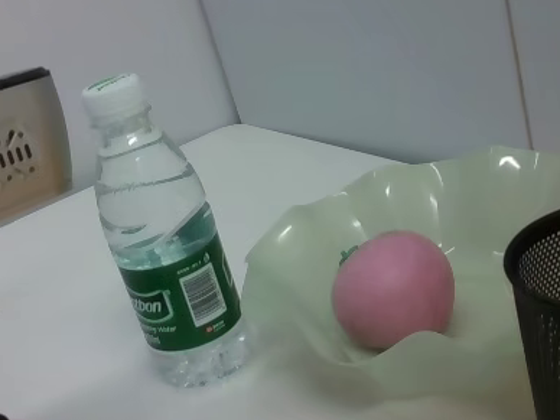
Between pixel 9,114 and pixel 274,280, the one lying at greater depth is pixel 274,280.
The scene depth at pixel 299,192 is 28.4 inches.
Pixel 274,280 and pixel 311,106 are 13.4 inches apart.
Of the two, pixel 156,373 and pixel 107,286, the farther is pixel 107,286.
The camera sees pixel 9,374 at a depth of 22.3 inches.
Seen from the camera, pixel 311,106 lies at a depth of 31.9 inches.
Measured in 3D, the distance from pixel 107,286 to pixel 299,192 is 6.9 inches.
